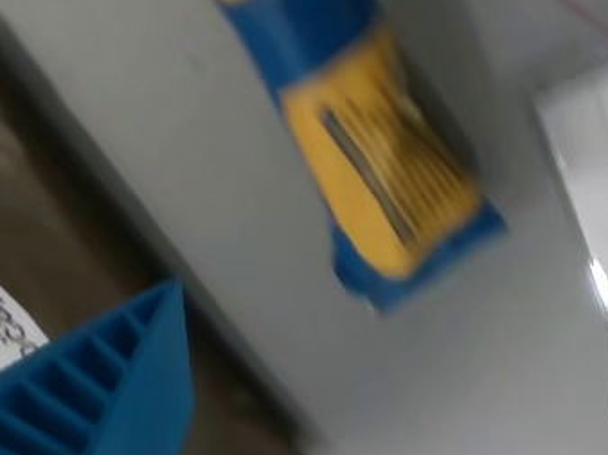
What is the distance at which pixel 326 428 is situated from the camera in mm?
301

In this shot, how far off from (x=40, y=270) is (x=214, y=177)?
0.050 m

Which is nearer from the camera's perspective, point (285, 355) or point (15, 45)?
point (15, 45)

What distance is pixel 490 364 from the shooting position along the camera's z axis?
0.289 meters

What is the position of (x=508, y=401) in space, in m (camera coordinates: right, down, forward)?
(0.056, 0.048, 0.292)

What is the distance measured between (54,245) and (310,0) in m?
0.096

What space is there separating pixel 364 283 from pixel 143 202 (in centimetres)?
6.4

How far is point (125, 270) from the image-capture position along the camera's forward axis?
0.928ft

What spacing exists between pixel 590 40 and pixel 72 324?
148 mm

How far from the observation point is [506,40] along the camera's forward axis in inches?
10.16

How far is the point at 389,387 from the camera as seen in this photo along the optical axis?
0.965 feet

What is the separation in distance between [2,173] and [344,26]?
0.095 meters

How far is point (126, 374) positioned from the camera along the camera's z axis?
0.421 ft

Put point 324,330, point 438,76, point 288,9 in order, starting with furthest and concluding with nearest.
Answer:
point 324,330, point 438,76, point 288,9

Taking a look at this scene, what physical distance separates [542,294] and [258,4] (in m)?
0.108

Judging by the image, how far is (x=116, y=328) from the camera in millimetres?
137

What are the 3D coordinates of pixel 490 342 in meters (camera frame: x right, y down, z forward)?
(0.050, 0.031, 0.286)

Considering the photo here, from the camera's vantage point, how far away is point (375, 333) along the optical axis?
28.9 cm

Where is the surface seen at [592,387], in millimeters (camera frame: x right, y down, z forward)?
(78, 43, 288)

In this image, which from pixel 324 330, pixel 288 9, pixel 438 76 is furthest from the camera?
pixel 324 330

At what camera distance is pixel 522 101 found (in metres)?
0.263

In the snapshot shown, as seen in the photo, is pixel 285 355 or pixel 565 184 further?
pixel 285 355
